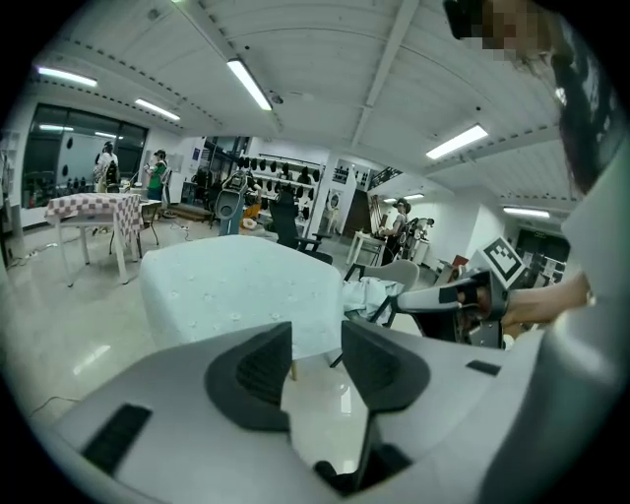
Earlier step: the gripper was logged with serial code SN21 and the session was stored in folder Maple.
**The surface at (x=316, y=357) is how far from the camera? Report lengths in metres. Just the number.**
0.92

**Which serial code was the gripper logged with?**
The gripper was logged with serial code SN21.

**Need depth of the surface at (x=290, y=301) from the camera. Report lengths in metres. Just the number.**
0.36

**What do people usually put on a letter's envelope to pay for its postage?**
A stamp

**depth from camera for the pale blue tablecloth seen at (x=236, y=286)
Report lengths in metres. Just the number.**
0.35

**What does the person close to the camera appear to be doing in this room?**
They seem to be using hand-held grippers near a covered table, perhaps to record a demonstration.

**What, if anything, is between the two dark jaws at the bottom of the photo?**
Nothing is held between the jaws; they are open and empty.

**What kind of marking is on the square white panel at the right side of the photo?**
It has a black-and-white blocky square marker, like a printed tracking code.

